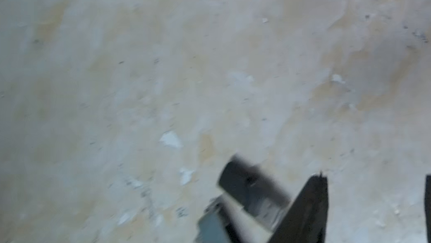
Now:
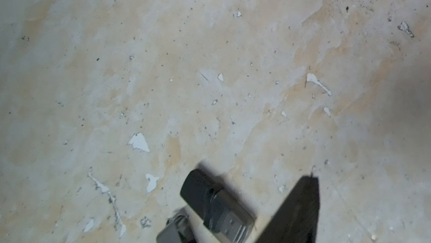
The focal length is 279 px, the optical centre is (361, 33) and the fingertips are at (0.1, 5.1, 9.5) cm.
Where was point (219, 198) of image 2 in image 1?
[256, 186]
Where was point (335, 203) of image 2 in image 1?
[361, 186]
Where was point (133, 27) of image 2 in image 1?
[157, 32]
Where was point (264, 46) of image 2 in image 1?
[290, 50]
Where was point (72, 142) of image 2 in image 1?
[99, 141]
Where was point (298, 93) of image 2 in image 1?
[325, 91]
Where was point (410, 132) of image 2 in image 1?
[426, 123]
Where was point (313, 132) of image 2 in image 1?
[340, 125]
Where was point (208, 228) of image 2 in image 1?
[247, 213]
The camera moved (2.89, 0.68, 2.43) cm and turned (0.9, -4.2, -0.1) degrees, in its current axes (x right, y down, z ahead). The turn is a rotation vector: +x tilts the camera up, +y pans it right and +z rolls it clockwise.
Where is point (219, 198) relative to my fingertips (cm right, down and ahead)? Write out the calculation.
Same point in image 1: (256, 186)
Lens distortion: small
With the camera's turn undone = (256, 186) rotated by (-0.9, 4.2, 0.1) degrees = (278, 188)
Shift in x = 278 − 219 = 59 px
Pixels from centre = 278 − 361 = -83 px
Depth = (focal length × move right − pixels from centre × move ahead) / shift = (279 × 2.89 − (-83) × 2.43) / 59 = (806.31 − (-201.69)) / 59 = 1008 / 59 = 17.1 cm
Right of the camera ≈ -8.7 cm
Down from the camera ≈ 9.5 cm
Offset = (right, down, depth) − fingertips = (-8.7, 9.5, 17.1) − (0.1, 5.1, 9.5) = (-8.8, 4.4, 7.6) cm
Would the fingertips close on that exact spot? no
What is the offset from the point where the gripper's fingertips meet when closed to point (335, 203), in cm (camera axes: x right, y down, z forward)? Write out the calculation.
Same point in image 1: (361, 186)
Lens distortion: small
With the camera's turn undone = (361, 186) rotated by (-0.9, 4.2, 0.1) degrees = (381, 192)
Shift in x = 381 − 335 = 46 px
Pixels from centre = 381 − 361 = 20 px
Depth = (focal length × move right − pixels from centre × move ahead) / shift = (279 × 2.89 − 20 × 2.43) / 46 = (806.31 − 48.6) / 46 = 757.71 / 46 = 16.5 cm
Right of the camera ≈ -1.5 cm
Down from the camera ≈ 9.4 cm
Offset = (right, down, depth) − fingertips = (-1.5, 9.4, 16.5) − (0.1, 5.1, 9.5) = (-1.6, 4.3, 7.0) cm
Would the fingertips close on that exact spot? no
